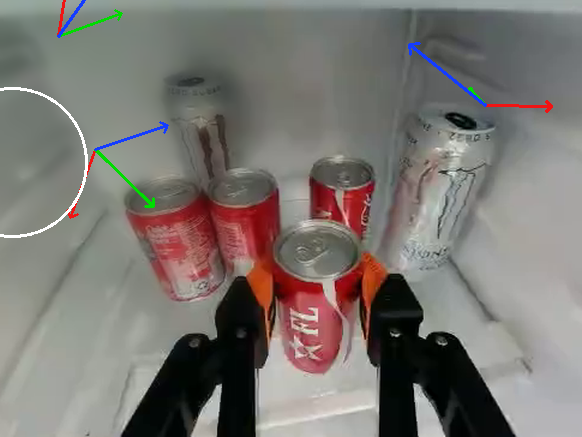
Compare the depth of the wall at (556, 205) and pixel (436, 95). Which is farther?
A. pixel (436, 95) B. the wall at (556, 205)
A. pixel (436, 95)
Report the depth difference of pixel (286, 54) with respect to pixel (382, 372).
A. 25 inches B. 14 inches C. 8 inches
C. 8 inches
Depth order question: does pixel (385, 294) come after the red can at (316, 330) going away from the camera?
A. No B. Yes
A. No
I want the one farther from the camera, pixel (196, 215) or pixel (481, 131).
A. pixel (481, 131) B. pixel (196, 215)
B. pixel (196, 215)
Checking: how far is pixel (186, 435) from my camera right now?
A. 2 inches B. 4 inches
B. 4 inches
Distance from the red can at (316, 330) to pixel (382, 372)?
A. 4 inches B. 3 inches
B. 3 inches
